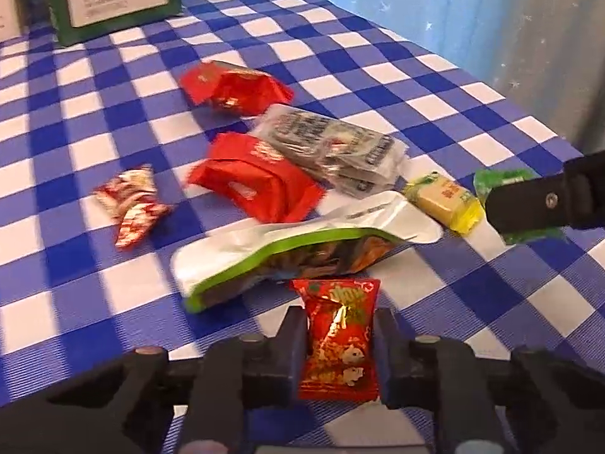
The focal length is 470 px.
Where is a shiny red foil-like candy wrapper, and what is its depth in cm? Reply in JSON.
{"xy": [240, 89], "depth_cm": 28.6}
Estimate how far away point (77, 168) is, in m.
0.246
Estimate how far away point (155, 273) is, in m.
0.202
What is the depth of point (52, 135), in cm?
26.5
